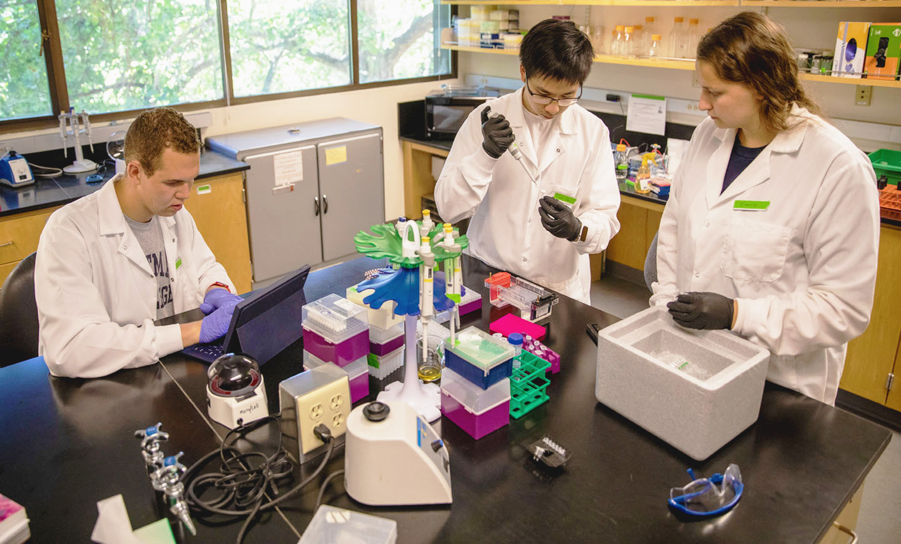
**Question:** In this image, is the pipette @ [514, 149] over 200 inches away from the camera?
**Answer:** no

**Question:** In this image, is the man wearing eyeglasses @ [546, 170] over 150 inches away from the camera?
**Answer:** no

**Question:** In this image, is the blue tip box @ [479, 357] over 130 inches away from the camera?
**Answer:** no

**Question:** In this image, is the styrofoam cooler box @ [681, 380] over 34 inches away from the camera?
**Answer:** yes

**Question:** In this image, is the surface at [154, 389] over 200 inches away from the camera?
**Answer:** no

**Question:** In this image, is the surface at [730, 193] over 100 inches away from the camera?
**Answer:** no

